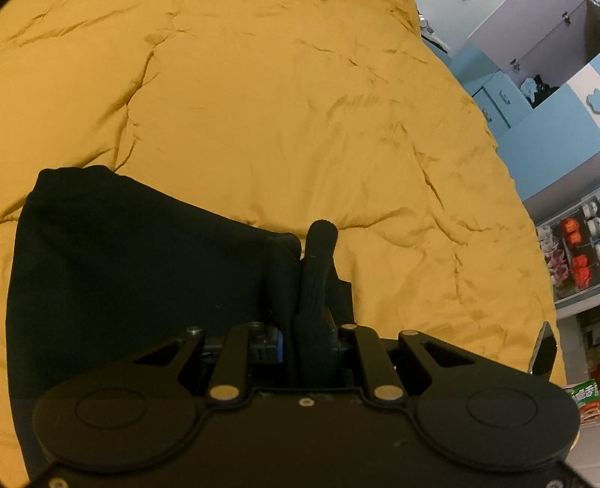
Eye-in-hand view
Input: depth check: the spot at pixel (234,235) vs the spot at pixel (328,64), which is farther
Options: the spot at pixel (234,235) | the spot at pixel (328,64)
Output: the spot at pixel (328,64)
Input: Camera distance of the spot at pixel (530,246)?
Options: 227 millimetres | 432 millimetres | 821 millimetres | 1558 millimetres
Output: 432 millimetres
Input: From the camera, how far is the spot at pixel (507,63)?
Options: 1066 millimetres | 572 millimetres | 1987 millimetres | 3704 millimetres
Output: 1066 millimetres
